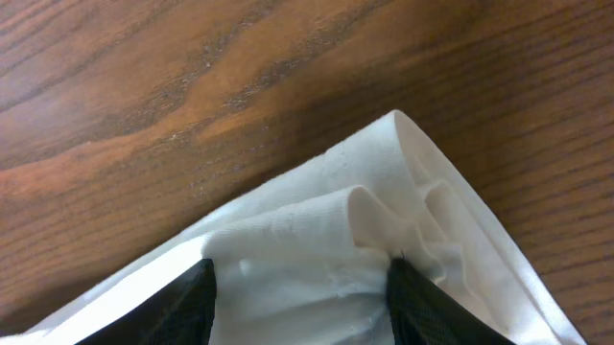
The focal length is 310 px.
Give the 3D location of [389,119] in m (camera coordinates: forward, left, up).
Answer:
(0.098, -0.027, 0.016)

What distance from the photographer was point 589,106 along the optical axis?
0.287 feet

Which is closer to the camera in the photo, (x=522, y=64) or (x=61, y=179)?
(x=522, y=64)

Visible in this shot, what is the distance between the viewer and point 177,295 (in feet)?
0.229

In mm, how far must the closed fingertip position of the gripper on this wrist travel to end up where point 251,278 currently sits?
17

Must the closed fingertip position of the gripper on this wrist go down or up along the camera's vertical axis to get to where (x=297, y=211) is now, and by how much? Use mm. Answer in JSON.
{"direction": "up", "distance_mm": 23}

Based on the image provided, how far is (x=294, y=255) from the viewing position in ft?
0.310

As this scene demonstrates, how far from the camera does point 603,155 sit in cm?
8.7

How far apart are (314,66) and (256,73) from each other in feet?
0.071

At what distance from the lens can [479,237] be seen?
88mm

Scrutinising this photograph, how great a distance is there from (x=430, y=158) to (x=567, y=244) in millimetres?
45

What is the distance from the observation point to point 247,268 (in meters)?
0.098

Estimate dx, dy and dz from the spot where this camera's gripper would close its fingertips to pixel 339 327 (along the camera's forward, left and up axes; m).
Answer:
(0.001, -0.011, -0.014)

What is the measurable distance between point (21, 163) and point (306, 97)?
141 mm

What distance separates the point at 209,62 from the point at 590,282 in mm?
142

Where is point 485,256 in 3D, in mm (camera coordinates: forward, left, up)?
(88, -52, -24)

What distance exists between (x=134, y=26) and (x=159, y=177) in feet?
0.213

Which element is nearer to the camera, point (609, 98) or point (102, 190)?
point (609, 98)

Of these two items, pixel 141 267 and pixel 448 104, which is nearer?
pixel 448 104

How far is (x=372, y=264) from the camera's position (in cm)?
9.0

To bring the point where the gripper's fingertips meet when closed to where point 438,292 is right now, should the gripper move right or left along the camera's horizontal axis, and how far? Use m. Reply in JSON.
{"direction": "right", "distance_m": 0.032}

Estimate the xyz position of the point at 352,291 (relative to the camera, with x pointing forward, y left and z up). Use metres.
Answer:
(0.093, -0.014, -0.036)

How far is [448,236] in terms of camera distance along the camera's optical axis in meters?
0.089

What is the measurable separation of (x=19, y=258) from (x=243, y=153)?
125 mm

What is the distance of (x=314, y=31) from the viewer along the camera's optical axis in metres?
0.109

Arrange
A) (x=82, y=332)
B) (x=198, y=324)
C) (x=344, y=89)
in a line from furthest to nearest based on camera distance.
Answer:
(x=82, y=332) → (x=344, y=89) → (x=198, y=324)

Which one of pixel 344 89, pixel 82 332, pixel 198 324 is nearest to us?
pixel 198 324
